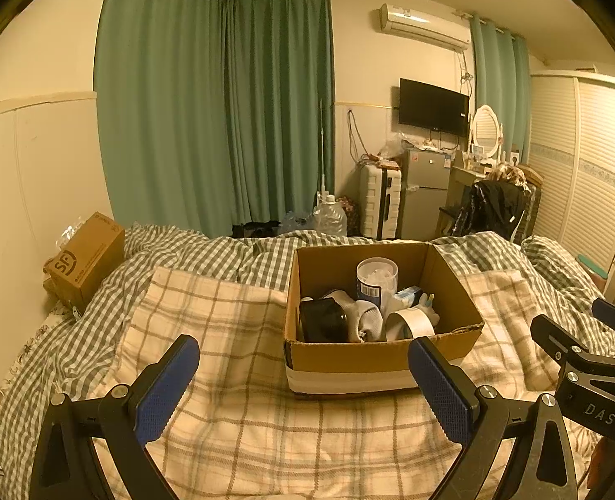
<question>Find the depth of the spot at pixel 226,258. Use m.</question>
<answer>The spot at pixel 226,258 has a depth from the camera of 0.508 m.</answer>
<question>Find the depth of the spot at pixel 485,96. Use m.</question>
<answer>The spot at pixel 485,96 has a depth from the camera of 1.687 m.</answer>
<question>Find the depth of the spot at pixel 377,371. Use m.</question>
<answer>The spot at pixel 377,371 has a depth from the camera of 0.228 m.</answer>
